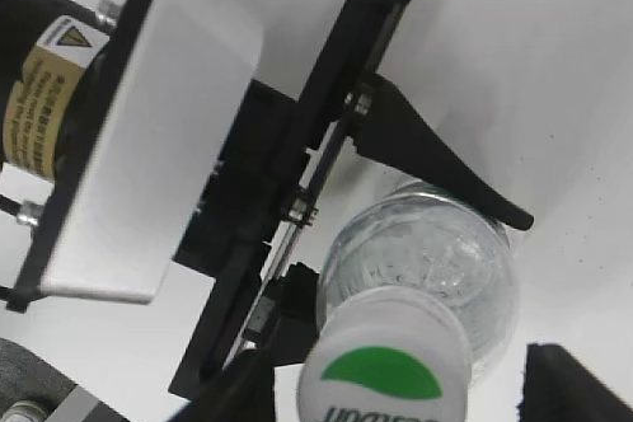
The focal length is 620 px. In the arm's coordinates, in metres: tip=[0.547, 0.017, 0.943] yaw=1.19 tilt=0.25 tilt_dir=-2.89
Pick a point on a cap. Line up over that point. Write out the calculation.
Cap: pixel (384, 387)
Going straight down, the gripper lands at: (400, 393)
Gap right in the image ≈ -0.001 m
Gap up in the image ≈ 0.006 m
Image right, in the arm's axes = (cos(yaw), sin(yaw)) = (cos(1.19), sin(1.19)) = (0.372, 0.928)
Image up, in the arm's axes = (-sin(yaw), cos(yaw)) = (-0.928, 0.372)
Move = gap right × image right + gap up × image up = -0.001 × (0.372, 0.928) + 0.006 × (-0.928, 0.372) = (-0.006, 0.001) m
Target = tip + move = (0.547, 0.017) + (-0.006, 0.001) = (0.541, 0.018) m
Distance to move = √((-0.006)² + 0.001²) = 0.006 m
Lined up already (within 0.02 m)? 0.006 < 0.02, so yes
